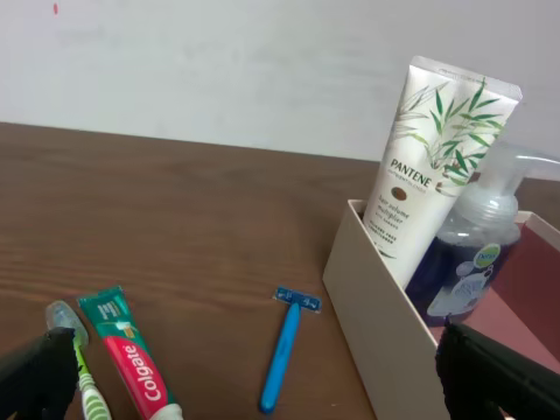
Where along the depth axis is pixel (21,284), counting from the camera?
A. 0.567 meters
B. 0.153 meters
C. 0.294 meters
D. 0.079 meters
C.
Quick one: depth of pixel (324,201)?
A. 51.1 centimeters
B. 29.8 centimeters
A.
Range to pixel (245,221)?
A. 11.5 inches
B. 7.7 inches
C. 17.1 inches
C.
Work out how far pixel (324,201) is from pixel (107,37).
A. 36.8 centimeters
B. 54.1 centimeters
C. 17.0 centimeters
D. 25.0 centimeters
A.
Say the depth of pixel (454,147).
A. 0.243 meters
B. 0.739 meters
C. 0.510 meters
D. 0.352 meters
A.
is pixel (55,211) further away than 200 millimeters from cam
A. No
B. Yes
B.
